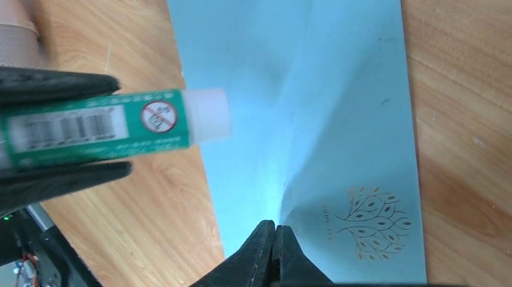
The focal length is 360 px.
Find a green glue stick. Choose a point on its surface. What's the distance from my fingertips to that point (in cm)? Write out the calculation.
Where the fingertips would meet: pixel (275, 229), depth ≈ 14.9 cm
Green glue stick: pixel (124, 125), depth ≈ 10.2 cm
Ahead = object depth - fingertip depth = 10.2 - 14.9 = -4.7 cm
Right of the fingertips ≈ -4.1 cm
Down from the fingertips ≈ -3.5 cm
Total distance = √(ahead² + right² + down²) = √((-4.7)² + (-4.1)² + (-3.5)²) = 7.2 cm
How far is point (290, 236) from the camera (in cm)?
12.4
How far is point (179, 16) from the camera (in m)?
0.17
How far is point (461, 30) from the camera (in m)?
0.10
